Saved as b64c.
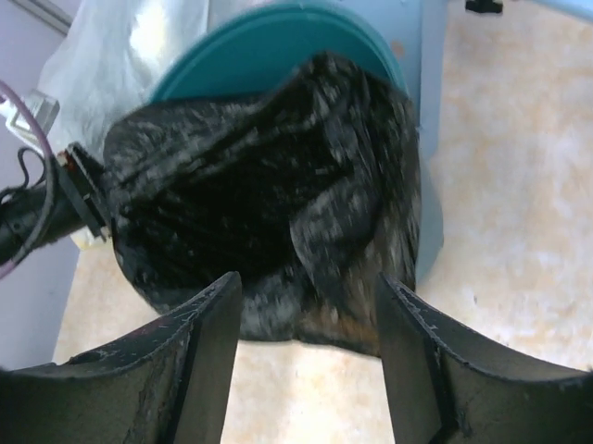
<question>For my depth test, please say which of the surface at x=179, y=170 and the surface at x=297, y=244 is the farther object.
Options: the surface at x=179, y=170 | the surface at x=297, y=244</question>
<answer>the surface at x=179, y=170</answer>
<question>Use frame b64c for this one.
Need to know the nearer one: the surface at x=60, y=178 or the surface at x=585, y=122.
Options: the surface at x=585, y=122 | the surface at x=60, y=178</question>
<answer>the surface at x=60, y=178</answer>
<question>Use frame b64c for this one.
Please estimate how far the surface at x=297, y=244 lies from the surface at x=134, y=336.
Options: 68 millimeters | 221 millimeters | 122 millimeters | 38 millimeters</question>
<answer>122 millimeters</answer>
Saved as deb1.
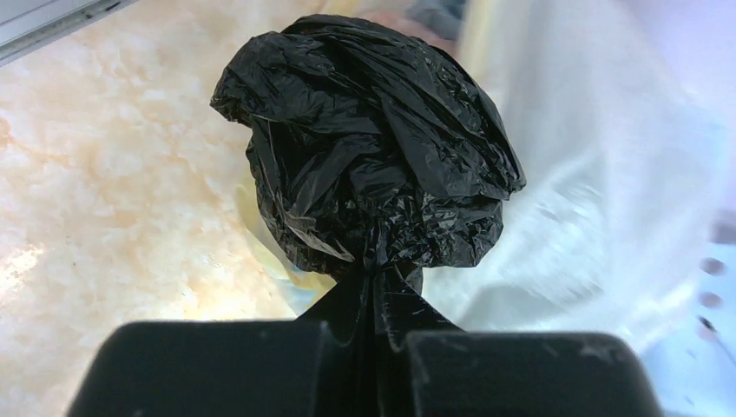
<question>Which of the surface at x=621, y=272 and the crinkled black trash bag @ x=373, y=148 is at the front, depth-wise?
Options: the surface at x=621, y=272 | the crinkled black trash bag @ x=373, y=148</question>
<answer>the crinkled black trash bag @ x=373, y=148</answer>
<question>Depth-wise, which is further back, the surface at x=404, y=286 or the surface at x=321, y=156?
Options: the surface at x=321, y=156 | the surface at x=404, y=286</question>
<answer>the surface at x=321, y=156</answer>
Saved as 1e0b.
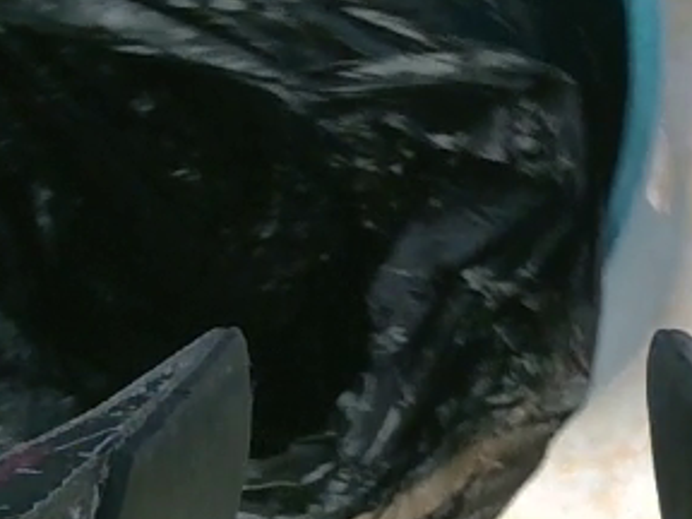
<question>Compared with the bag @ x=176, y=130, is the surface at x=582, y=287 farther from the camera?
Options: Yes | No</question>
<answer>No</answer>
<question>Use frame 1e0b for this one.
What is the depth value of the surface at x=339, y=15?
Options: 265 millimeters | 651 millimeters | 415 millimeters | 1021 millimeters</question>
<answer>265 millimeters</answer>
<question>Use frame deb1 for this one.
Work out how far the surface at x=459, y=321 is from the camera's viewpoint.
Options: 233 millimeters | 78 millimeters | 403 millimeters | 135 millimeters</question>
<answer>233 millimeters</answer>
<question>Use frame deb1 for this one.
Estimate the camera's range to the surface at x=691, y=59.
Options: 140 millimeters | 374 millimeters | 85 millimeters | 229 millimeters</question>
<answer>374 millimeters</answer>
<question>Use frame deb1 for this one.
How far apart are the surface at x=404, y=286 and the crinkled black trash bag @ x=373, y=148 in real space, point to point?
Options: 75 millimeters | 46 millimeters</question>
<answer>46 millimeters</answer>
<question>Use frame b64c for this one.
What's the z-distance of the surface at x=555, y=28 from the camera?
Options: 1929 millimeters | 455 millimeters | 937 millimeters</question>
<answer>455 millimeters</answer>
